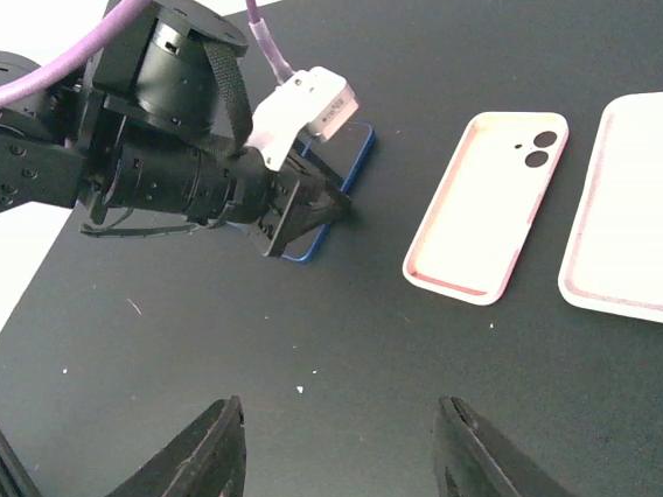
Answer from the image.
So how far away from us is pixel (x=636, y=287) in this picture? about 26.0 centimetres
How do pixel (x=313, y=154) and pixel (x=614, y=454) compare, which is closer to the camera? pixel (x=614, y=454)
How much farther off is pixel (x=430, y=69) than pixel (x=542, y=385)? about 17.4 centimetres
Along the viewing direction, how far away is pixel (x=182, y=363)? about 44.4 centimetres
distance from camera to pixel (x=314, y=214)? about 35.6 centimetres
